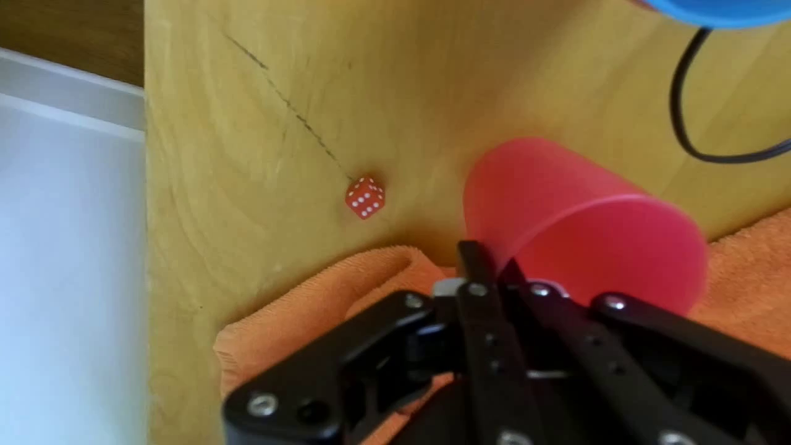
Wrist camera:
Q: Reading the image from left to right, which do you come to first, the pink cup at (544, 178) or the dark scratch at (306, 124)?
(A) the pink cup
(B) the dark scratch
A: (B)
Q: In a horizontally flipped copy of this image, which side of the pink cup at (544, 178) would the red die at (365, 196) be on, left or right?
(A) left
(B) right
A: (B)
